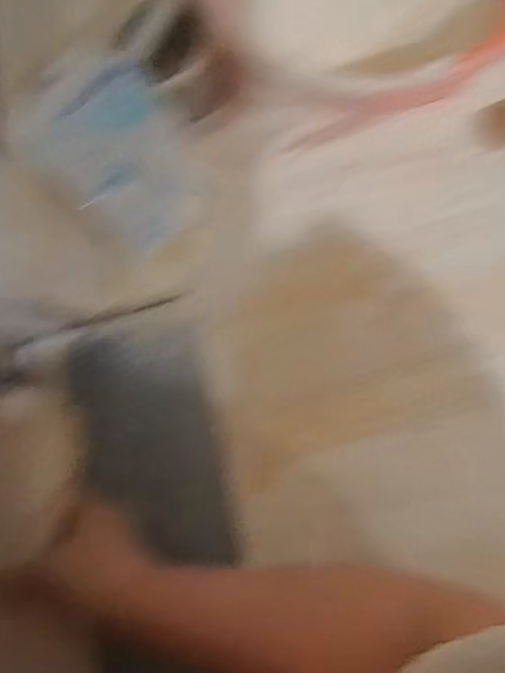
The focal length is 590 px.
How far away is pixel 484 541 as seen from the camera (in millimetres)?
434

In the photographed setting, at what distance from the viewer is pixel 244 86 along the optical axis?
49.6 cm

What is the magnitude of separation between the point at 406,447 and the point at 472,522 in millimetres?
75

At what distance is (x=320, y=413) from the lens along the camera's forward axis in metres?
0.49

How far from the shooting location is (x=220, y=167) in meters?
0.51

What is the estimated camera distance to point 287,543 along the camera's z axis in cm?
46.7

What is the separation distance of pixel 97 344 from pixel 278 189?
0.21m

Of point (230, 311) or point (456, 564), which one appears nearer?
point (456, 564)

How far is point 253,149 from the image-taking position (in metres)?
0.50

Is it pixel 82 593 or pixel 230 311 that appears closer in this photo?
pixel 82 593

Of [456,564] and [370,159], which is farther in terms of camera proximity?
[370,159]

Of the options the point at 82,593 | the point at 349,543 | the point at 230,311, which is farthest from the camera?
the point at 230,311

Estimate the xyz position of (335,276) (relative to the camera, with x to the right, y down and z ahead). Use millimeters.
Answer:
(73, -52, 500)

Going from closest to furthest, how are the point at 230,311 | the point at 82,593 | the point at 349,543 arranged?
the point at 82,593 < the point at 349,543 < the point at 230,311

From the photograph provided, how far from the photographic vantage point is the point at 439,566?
1.442ft

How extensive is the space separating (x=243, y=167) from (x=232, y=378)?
0.18m

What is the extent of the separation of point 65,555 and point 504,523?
31.9cm

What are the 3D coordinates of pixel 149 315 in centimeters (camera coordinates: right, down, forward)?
(-8.9, -1.9, 52.9)

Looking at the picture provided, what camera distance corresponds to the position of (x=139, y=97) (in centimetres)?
48.4

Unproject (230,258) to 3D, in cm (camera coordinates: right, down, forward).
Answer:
(-1.8, -6.8, 51.4)

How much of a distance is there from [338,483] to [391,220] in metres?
0.22

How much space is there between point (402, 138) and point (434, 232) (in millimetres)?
84

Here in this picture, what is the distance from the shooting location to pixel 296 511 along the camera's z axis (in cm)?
47.4
